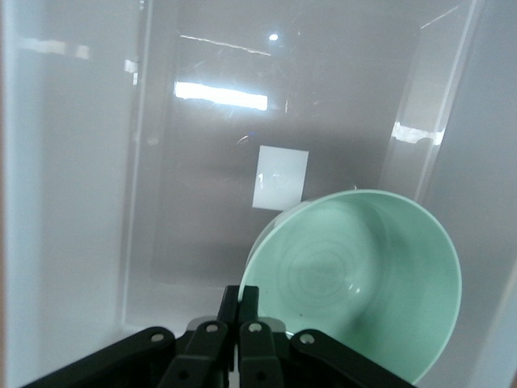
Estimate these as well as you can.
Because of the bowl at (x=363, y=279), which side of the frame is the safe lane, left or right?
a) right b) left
b

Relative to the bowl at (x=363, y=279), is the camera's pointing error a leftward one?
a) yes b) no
a

